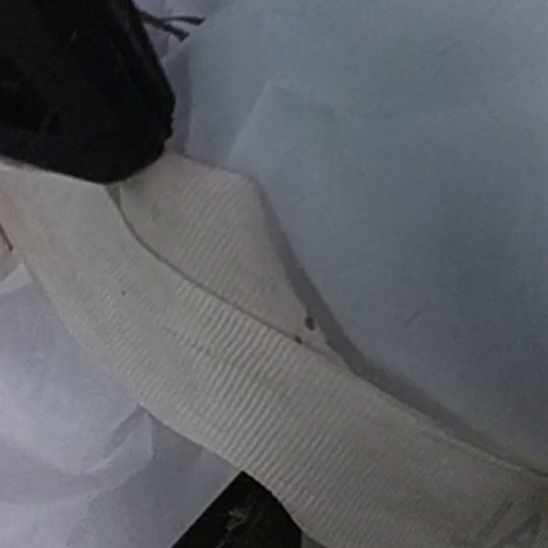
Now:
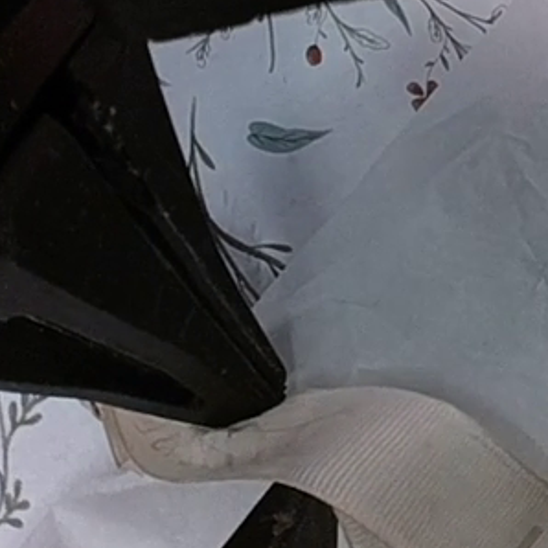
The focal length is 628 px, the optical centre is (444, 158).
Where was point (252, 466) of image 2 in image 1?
[125, 237]
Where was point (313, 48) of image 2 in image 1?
out of view
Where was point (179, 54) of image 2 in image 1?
out of view
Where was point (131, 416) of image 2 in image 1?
out of view
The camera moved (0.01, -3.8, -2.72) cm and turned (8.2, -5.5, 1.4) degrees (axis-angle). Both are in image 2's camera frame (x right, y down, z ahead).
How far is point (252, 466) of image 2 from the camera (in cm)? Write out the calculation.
Match in image 1: (125, 237)
Lens distortion: too large to triangulate
Depth: about 11.5 cm
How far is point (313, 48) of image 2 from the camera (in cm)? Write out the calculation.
Match in image 1: out of view, so can't triangulate
Depth: about 21.3 cm
